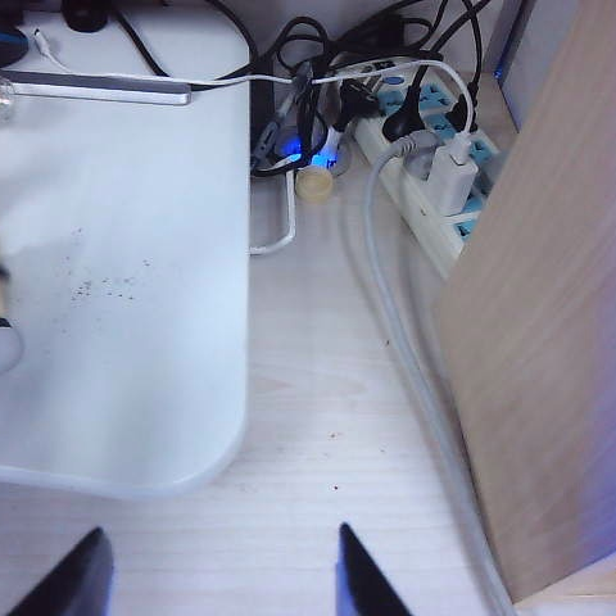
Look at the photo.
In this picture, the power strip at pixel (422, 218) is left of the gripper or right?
Right
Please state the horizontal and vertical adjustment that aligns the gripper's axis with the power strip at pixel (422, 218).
0.110 m to the right and 0.099 m down
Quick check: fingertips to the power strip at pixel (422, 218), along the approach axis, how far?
0.366 m
